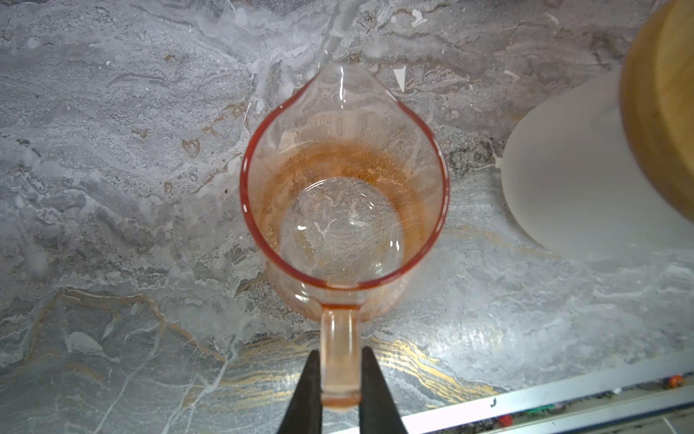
Prompt: distance from camera to pixel (x=491, y=356) in metres? A rough figure will do. Format: JSON
Response: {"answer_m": 0.16}

Prompt: Find the distance between pixel (x=135, y=402) and the camera. Use metres. A rough figure will do. Format: JSON
Response: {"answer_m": 0.17}

Prompt: Is pixel (x=508, y=403) or is pixel (x=618, y=147) the farther one from the camera? Format: JSON
Response: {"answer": "pixel (x=508, y=403)"}

Prompt: What is the Euclidean distance between pixel (x=618, y=147) and pixel (x=599, y=222) in metres? A rough figure will do. Format: JSON
Response: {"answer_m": 0.04}

Prompt: distance from camera to pixel (x=592, y=220) in metres? A rough figure will do. Format: JSON
Response: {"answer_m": 0.12}

Prompt: How much distance separates the camera from pixel (x=599, y=222) in metres? A rough figure will do. Format: JSON
Response: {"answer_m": 0.12}

